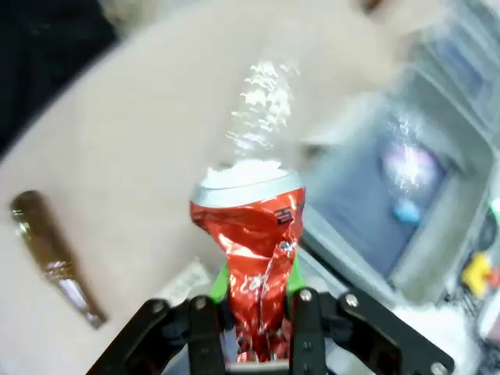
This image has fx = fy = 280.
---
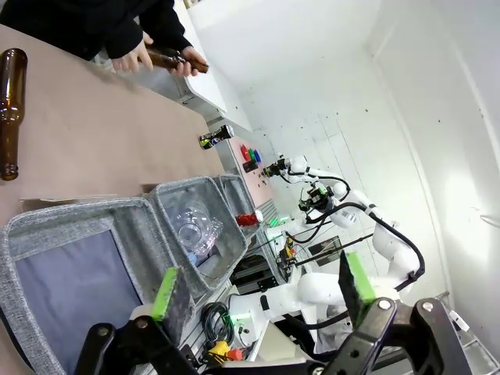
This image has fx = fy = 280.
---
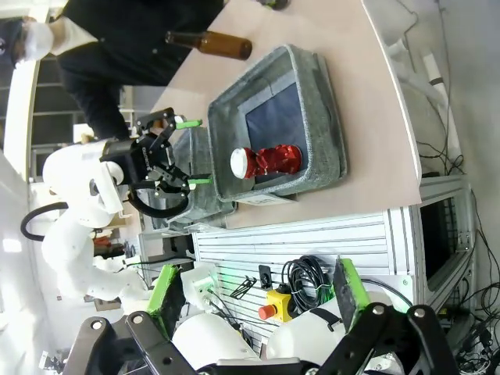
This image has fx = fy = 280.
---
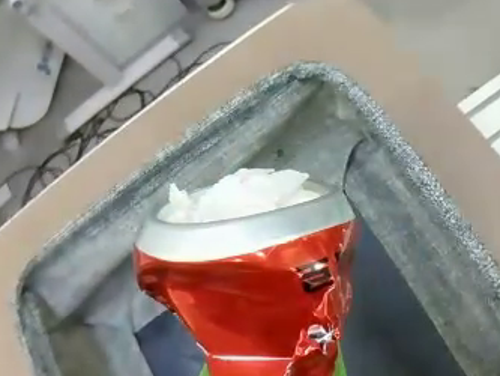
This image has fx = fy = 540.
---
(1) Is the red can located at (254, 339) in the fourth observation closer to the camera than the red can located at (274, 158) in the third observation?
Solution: Yep
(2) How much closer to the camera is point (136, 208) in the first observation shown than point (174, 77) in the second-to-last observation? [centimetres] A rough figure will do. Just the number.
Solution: 66
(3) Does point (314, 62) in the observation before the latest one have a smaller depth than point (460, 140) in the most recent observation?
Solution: Nope
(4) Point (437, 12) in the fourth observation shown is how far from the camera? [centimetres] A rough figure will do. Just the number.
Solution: 127
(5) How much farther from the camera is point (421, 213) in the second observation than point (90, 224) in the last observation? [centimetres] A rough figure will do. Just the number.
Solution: 269
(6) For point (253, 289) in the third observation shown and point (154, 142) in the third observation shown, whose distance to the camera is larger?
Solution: point (253, 289) in the third observation shown
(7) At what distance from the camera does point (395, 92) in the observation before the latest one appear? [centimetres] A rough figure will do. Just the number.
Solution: 34
